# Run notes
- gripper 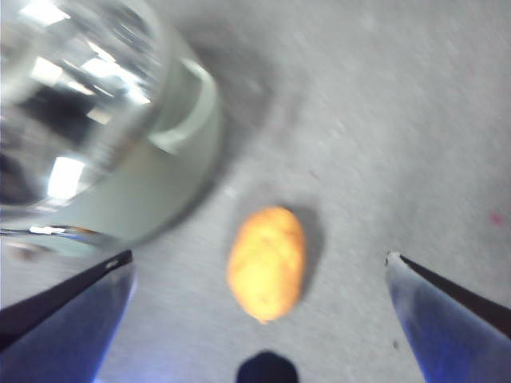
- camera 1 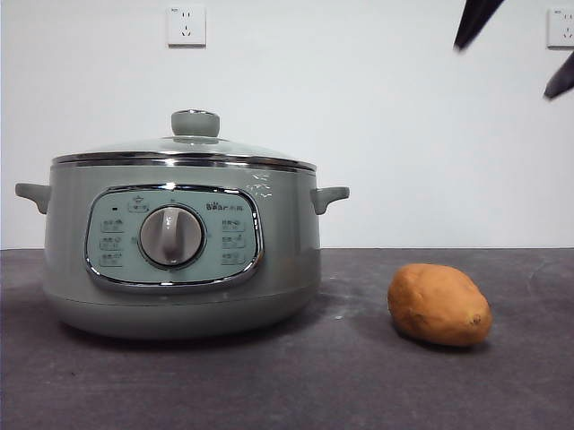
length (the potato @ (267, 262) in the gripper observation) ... 9.4 cm
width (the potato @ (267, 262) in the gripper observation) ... 6.6 cm
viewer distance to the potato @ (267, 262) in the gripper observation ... 28.9 cm
